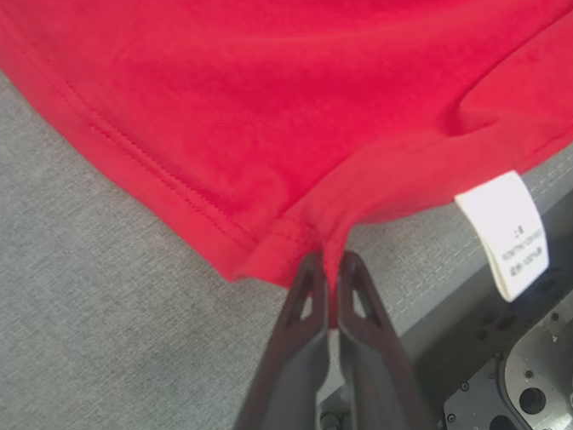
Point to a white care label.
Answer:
[508,236]

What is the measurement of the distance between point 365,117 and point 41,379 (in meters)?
0.162

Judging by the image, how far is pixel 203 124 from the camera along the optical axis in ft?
0.528

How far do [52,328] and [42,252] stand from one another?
29 millimetres

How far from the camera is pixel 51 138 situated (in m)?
0.170

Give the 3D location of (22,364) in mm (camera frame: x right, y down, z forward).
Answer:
(-100, 57, 166)

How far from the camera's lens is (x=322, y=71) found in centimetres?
16.6

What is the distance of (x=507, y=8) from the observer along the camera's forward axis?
0.173 metres

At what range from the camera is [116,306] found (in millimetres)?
171

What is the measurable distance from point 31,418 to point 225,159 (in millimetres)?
125

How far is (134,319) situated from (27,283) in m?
0.041

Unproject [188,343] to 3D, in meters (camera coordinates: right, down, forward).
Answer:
(-0.040, 0.053, 0.175)

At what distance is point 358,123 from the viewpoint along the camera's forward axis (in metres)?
0.167

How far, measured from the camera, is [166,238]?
173 millimetres

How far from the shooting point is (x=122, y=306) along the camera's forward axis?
6.74 inches
